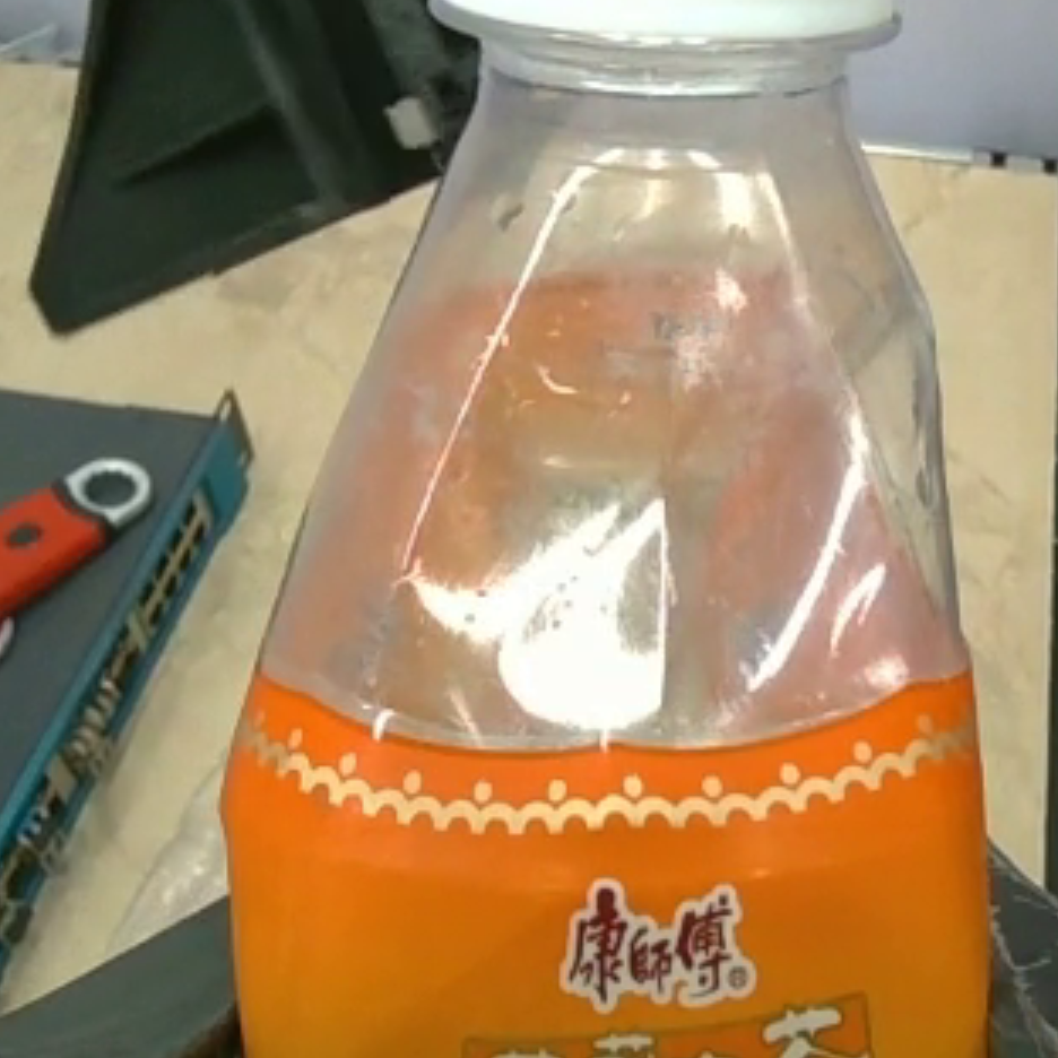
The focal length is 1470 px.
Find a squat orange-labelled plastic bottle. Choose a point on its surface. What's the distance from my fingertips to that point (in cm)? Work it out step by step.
Where the fingertips would meet: pixel (675, 791), depth ≈ 14.8 cm
Squat orange-labelled plastic bottle: pixel (608, 747), depth ≈ 7.9 cm
Ahead = object depth - fingertip depth = 7.9 - 14.8 = -6.9 cm
Right of the fingertips ≈ 0.0 cm
Down from the fingertips ≈ -1.4 cm
Straight-line distance = √(ahead² + right² + down²) = √((-6.9)² + 0.0² + (-1.4)²) = 7.0 cm
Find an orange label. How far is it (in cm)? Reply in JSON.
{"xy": [615, 1019], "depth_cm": 7.7}
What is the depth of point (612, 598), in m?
0.083
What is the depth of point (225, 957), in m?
0.095
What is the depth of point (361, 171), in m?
0.282
